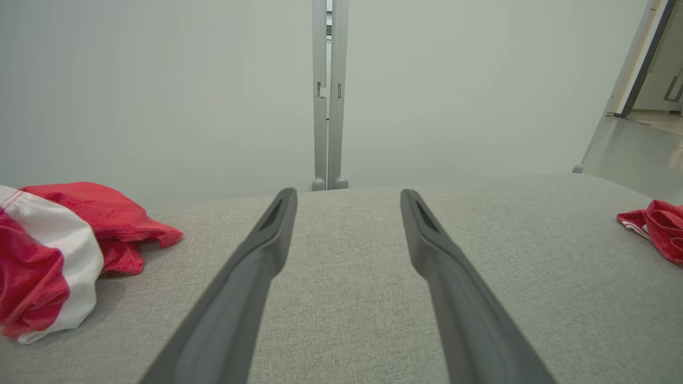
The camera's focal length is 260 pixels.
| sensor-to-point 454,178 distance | 33.8 inches |
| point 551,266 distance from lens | 11.1 inches |
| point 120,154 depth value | 24.0 inches |
